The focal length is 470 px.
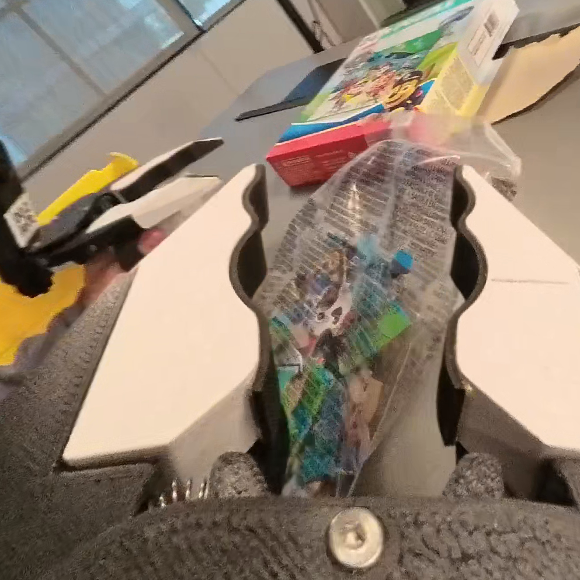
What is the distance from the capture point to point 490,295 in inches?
3.30

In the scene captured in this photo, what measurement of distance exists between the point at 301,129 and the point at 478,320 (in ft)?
1.27

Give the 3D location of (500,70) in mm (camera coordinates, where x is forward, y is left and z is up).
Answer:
(340, -174, 182)

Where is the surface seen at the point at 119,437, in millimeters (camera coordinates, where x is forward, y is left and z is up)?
(73, 22, -19)

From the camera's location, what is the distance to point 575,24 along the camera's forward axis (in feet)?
1.02

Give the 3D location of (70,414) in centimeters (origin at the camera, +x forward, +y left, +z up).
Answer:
(7.6, 3.0, -1.6)

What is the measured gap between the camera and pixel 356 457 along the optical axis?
0.677ft

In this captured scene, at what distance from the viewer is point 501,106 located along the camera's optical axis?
1.004ft

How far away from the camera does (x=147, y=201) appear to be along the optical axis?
1.147ft

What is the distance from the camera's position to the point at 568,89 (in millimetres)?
271

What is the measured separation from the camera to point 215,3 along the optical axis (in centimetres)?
309.8

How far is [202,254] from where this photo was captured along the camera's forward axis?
101 millimetres

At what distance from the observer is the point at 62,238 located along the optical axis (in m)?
0.38
